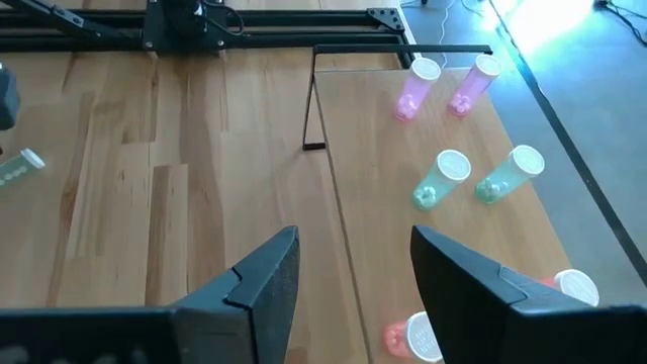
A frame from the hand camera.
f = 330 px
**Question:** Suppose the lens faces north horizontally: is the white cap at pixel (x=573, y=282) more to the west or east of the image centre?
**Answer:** east

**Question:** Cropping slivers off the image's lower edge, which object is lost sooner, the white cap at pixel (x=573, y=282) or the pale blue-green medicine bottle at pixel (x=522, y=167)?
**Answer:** the white cap

